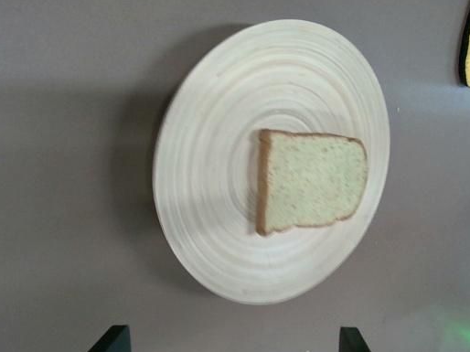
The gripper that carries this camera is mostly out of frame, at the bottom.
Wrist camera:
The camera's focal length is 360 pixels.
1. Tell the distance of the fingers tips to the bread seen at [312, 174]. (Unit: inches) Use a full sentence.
The straight-line distance between the gripper tips and the bread seen at [312, 174] is 11.1 in.
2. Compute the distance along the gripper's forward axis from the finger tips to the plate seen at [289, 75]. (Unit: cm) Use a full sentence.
To be level with the plate seen at [289, 75], the gripper must still advance 22.7 cm.
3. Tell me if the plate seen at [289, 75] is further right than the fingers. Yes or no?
yes
